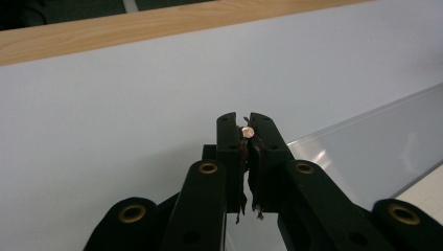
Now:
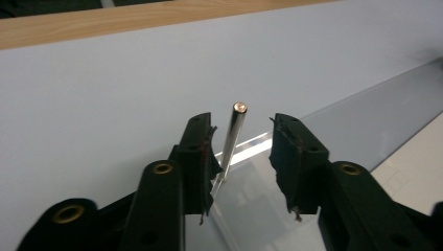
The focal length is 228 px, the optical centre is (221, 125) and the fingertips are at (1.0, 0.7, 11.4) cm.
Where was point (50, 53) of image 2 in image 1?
[63, 65]
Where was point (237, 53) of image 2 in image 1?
[253, 60]
